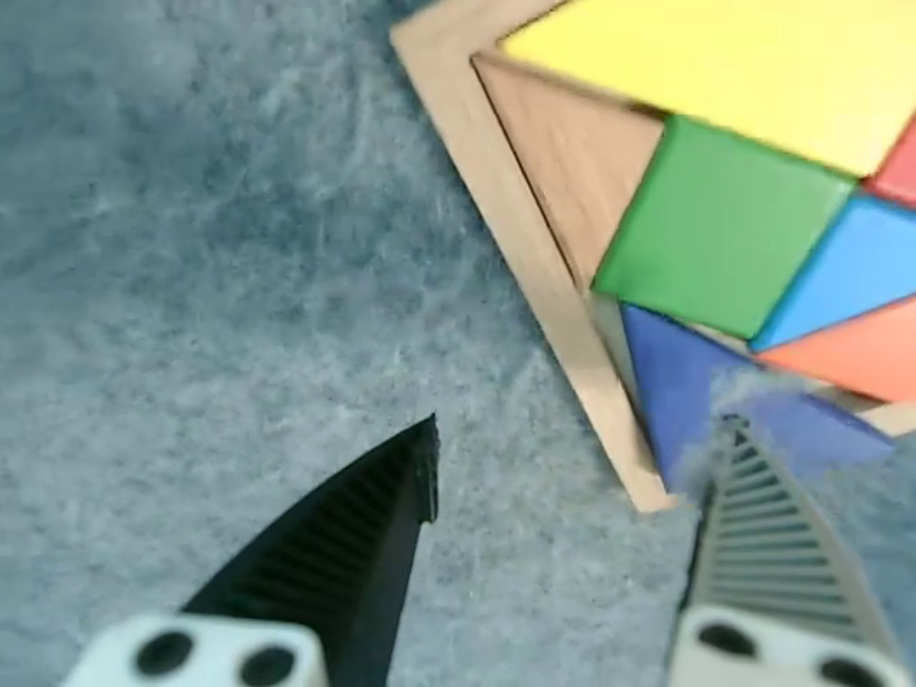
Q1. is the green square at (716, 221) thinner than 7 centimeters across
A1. Yes.

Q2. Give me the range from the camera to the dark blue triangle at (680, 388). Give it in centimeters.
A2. 13.1 centimeters.

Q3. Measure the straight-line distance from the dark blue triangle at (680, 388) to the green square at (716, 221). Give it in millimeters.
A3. 34 millimeters.

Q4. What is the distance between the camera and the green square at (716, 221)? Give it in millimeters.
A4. 118 millimeters.

